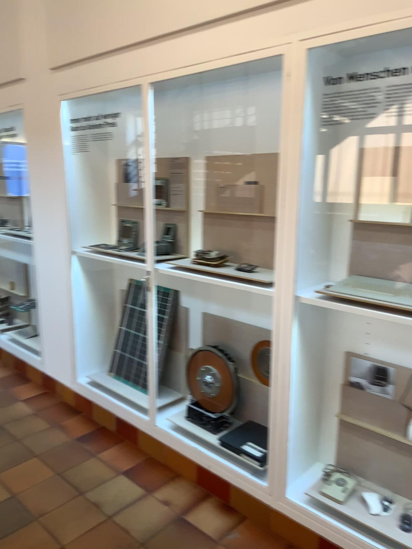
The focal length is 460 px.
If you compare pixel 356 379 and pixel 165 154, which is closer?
pixel 356 379

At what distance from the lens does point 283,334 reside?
1.99m

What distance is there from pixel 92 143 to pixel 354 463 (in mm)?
2579

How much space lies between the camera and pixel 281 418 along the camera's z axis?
6.82 ft

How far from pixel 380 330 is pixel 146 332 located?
1274mm

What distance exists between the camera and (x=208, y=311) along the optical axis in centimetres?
278

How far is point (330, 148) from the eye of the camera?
2111mm

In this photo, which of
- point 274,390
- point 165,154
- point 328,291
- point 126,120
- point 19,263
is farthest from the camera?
point 19,263

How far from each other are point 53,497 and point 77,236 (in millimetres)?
1652

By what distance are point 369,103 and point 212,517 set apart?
82.0 inches

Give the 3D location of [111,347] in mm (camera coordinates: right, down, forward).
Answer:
(-720, 608, 3506)

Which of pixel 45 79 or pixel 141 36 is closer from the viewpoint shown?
pixel 141 36

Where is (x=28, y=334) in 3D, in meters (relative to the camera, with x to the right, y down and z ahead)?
(-1.68, 0.63, 4.31)

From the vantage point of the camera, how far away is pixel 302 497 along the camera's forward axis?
2146 mm

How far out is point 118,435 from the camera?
292cm

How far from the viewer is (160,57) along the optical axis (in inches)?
89.4

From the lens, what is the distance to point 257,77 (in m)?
2.34

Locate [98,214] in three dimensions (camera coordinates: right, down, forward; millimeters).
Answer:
(-779, -395, 3332)

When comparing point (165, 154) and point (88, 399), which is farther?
point (88, 399)

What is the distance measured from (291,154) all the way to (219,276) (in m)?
0.75

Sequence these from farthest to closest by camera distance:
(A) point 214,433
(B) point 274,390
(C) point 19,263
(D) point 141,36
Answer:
(C) point 19,263, (A) point 214,433, (D) point 141,36, (B) point 274,390

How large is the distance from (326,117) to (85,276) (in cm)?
203

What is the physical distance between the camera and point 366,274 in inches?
81.1
